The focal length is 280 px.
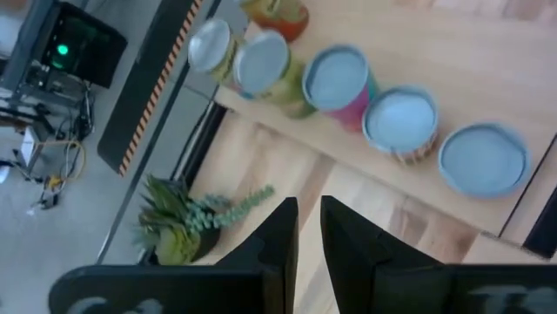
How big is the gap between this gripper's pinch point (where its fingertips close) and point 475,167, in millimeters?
205

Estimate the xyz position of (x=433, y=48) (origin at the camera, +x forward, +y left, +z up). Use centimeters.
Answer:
(30.3, -16.5, 12.1)

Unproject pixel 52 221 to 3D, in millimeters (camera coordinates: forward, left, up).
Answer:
(2579, 2116, -565)

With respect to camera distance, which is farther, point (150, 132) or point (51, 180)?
point (51, 180)

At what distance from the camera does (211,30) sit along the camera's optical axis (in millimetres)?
341

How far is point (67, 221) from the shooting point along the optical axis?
244.6 cm

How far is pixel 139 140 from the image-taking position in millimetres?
2109

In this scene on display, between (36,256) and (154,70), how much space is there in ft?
6.949

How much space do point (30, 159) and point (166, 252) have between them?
332.8cm

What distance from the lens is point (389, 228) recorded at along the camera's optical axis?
0.333 m

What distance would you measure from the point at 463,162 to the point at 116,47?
9.410 ft

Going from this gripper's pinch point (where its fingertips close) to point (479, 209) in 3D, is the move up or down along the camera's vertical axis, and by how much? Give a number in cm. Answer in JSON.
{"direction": "down", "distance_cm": 2.7}

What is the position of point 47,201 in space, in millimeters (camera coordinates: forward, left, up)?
(2680, 2249, -403)

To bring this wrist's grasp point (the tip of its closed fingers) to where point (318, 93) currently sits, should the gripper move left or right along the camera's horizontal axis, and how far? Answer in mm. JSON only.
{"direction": "right", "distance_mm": 27}

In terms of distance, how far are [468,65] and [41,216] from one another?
11.658ft

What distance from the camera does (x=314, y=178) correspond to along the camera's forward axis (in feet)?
1.292

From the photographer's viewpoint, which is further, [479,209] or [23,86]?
[23,86]

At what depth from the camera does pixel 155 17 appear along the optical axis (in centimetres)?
228.2

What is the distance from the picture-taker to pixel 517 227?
0.808 feet

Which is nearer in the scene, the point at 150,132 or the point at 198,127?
the point at 198,127

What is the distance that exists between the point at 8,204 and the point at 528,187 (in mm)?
4392

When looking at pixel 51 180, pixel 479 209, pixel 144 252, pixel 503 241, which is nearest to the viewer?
pixel 479 209

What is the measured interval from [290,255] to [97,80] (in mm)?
2916

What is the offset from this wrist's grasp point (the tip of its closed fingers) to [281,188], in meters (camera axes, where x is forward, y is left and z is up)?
(0.307, 0.010, -0.023)

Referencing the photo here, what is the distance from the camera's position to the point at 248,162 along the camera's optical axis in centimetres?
45.7

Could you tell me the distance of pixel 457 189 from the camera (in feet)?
0.796

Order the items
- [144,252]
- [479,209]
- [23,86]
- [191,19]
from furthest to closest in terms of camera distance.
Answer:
[23,86] → [191,19] → [144,252] → [479,209]
